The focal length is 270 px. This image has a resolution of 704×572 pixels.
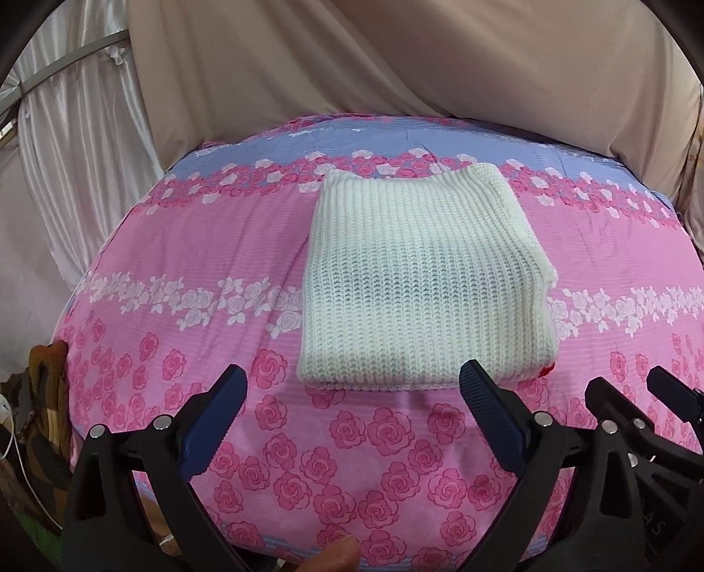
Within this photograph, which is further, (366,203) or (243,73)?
(243,73)

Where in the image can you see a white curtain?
(75, 145)

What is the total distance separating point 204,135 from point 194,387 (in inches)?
27.63

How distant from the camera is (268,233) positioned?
0.342 m

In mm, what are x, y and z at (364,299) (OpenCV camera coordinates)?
(11, 10, 213)

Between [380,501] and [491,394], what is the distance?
5.94 inches

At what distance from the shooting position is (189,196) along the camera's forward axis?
44.6 cm

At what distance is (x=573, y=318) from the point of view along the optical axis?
0.744 feet

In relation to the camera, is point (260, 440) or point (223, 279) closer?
point (260, 440)

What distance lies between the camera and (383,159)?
1.406 feet

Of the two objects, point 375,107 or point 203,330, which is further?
point 375,107

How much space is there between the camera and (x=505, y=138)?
478 millimetres

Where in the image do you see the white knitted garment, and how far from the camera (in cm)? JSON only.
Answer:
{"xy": [423, 282], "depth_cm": 21.0}

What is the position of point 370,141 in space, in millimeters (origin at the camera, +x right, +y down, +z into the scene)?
(39, -283, 473)

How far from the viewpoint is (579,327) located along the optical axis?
219 mm

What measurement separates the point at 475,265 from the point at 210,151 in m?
0.669

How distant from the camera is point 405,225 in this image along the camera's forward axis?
23.4 centimetres

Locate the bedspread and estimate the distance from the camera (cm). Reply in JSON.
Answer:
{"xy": [176, 247], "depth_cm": 35.6}

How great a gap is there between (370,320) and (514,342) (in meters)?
0.111

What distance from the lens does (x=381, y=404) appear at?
8.25 inches
